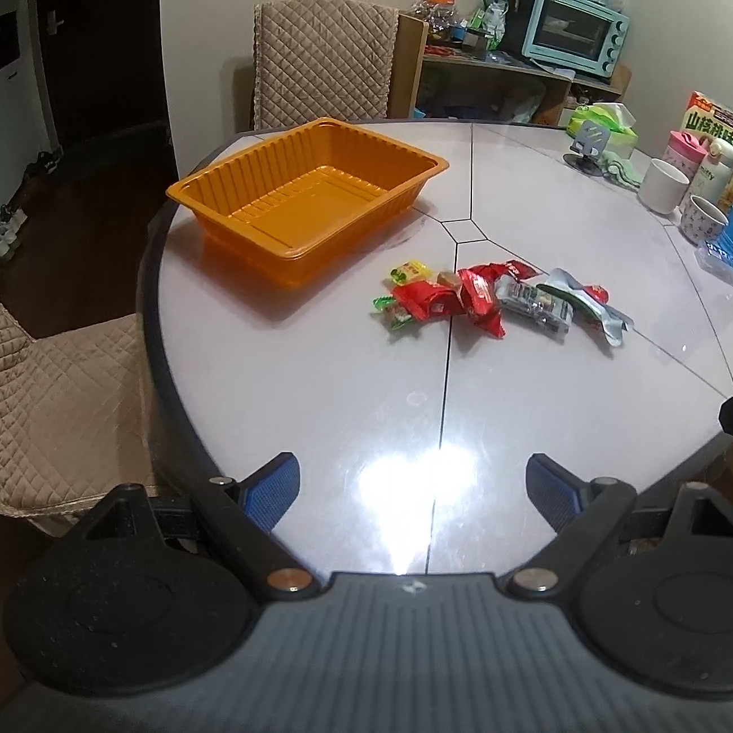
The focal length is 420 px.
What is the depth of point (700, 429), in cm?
37.6
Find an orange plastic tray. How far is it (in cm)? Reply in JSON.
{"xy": [300, 197], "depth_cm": 50.6}
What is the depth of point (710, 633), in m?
0.038
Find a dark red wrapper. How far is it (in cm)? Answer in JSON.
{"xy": [428, 301], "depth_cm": 38.2}
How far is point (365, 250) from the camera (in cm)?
45.9
